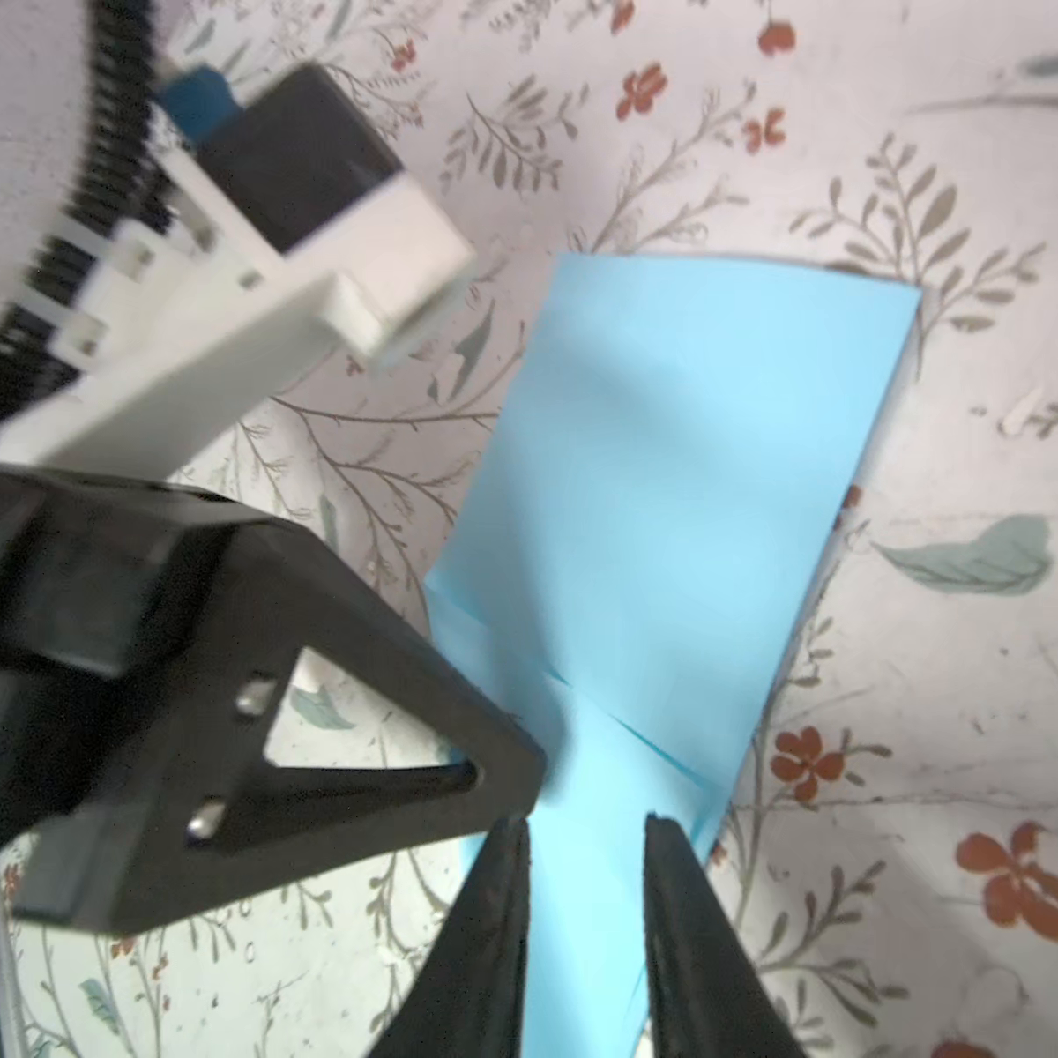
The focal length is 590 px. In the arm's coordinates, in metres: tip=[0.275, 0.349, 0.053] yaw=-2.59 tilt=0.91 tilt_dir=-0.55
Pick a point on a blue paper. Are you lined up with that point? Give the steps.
Blue paper: at (618, 582)
Going straight down, the gripper lands at: (671, 818)
Gap right in the image ~ -0.010 m
Gap up in the image ~ 0.048 m
Image right, in the arm's axes = (cos(yaw), sin(yaw)) = (cos(-2.59), sin(-2.59)) = (-0.852, -0.524)
Image up, in the arm's axes = (-sin(yaw), cos(yaw)) = (0.524, -0.852)
Move = gap right * image right + gap up * image up = -0.010 * (-0.852, -0.524) + 0.048 * (0.524, -0.852) = (0.034, -0.036) m
Target = tip + move = (0.275, 0.349) + (0.034, -0.036) = (0.309, 0.313) m
Distance to move = sqrt(0.034**2 + (-0.036)**2) = 0.050 m
Lined up (within 0.02 m)? 0.050 >= 0.02, so no
